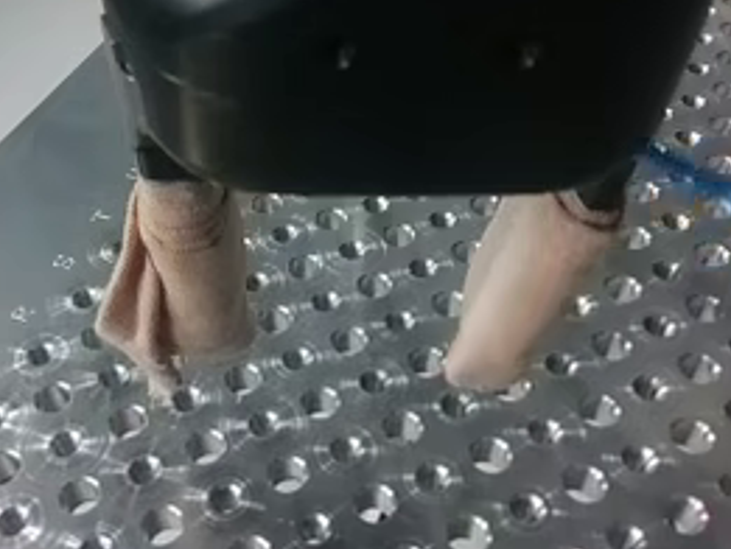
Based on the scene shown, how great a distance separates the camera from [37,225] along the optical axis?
0.239 meters

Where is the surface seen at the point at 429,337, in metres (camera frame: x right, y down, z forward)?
(0.016, 0.016, 0.213)

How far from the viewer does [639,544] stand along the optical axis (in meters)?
0.176

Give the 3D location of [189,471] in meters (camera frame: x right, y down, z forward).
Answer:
(-0.039, 0.043, 0.185)

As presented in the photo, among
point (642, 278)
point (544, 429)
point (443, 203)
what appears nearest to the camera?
point (544, 429)

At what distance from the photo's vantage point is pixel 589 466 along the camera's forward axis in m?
0.188

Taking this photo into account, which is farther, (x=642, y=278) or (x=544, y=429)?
(x=642, y=278)

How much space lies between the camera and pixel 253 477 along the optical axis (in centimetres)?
18.4

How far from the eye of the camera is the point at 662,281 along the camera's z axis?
226 mm

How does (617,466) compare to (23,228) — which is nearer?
(617,466)

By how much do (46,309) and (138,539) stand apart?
2.86 inches

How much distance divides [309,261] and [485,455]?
73 millimetres

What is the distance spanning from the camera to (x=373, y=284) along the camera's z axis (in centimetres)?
22.6

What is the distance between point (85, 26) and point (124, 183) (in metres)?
0.099

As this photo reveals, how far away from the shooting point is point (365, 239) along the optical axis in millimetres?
236

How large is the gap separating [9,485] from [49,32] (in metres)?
0.195

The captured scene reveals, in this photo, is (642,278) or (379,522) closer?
(379,522)

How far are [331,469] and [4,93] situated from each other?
0.610 feet

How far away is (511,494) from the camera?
0.600ft

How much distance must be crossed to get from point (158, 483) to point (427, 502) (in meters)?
0.058

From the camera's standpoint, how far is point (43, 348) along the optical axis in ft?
0.684

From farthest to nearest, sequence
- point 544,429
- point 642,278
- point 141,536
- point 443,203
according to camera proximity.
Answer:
point 443,203, point 642,278, point 544,429, point 141,536

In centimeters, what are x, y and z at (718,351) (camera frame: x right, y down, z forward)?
(8.4, 1.8, 21.0)
